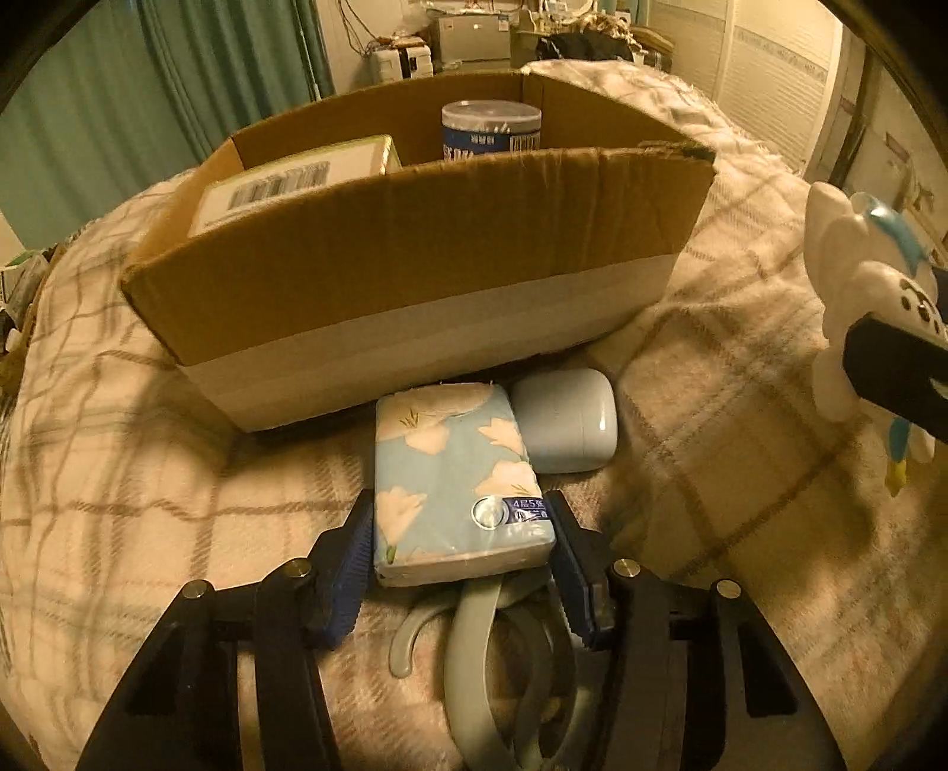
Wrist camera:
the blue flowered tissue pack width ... 5 cm
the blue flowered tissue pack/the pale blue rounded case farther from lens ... the pale blue rounded case
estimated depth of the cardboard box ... 10 cm
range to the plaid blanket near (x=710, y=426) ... 11 cm
